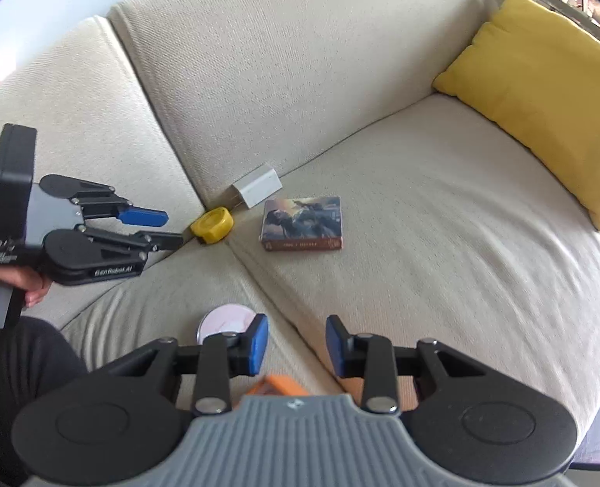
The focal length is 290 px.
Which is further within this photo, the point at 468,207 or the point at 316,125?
the point at 316,125

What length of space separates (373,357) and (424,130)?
16.15 inches

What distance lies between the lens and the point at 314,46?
0.311 metres

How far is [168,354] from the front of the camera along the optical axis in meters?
0.076

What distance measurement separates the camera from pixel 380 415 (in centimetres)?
5.1

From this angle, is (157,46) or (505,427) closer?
(505,427)

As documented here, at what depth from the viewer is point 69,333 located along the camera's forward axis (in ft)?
0.896

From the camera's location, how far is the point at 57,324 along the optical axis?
0.275 m

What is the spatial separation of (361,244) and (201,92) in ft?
0.798

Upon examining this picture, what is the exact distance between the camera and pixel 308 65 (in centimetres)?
32.4

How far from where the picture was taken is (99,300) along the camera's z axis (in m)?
0.298

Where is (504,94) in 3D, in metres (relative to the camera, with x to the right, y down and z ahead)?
(0.369, -0.274, 0.374)

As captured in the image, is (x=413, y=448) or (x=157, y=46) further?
(x=157, y=46)

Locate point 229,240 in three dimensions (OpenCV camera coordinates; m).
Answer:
(-0.082, -0.003, 0.334)

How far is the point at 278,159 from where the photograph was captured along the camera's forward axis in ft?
1.243

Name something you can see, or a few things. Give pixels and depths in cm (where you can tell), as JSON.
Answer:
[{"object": "white charger plug", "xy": [257, 186], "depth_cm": 35.3}, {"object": "yellow round tape measure", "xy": [212, 225], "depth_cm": 33.0}, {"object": "orange box", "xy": [278, 385]}, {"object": "yellow cushion", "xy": [543, 92]}, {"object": "picture-covered card box", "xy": [302, 224], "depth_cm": 29.5}, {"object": "round pink-topped tin", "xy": [226, 321]}]

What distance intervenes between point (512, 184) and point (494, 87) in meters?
0.216

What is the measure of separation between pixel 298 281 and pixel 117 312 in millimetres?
220
